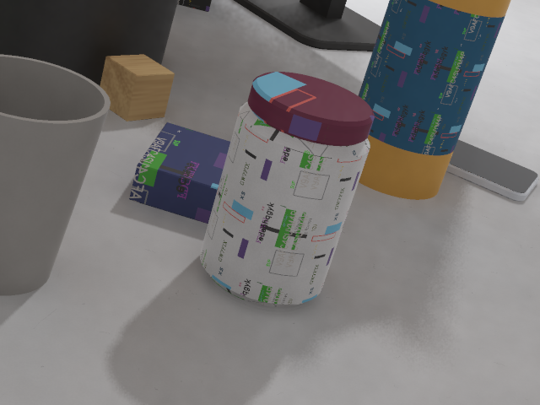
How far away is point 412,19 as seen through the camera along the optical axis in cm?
73.9

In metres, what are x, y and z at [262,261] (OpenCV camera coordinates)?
(-0.004, 0.034, 0.567)

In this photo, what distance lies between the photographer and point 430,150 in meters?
0.775

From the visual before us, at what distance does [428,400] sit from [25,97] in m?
0.276

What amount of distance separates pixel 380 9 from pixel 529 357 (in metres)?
0.838

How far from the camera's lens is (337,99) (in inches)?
22.47

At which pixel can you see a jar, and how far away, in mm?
(286,188), 547 mm

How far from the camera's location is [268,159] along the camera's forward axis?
544 millimetres

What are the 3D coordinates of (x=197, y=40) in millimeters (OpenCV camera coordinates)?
(-75, -166, 1016)

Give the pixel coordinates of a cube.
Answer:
(137,86)

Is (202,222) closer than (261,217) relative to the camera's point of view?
No

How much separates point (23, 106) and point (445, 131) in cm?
35.3

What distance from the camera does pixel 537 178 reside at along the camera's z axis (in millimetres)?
898

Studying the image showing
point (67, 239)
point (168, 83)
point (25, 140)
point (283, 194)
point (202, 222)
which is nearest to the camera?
point (25, 140)

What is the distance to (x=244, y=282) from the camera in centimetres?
57.5

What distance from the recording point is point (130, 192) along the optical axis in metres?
0.671

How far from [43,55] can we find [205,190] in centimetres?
22.7

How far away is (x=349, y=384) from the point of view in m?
0.537

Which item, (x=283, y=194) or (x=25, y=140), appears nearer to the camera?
(x=25, y=140)
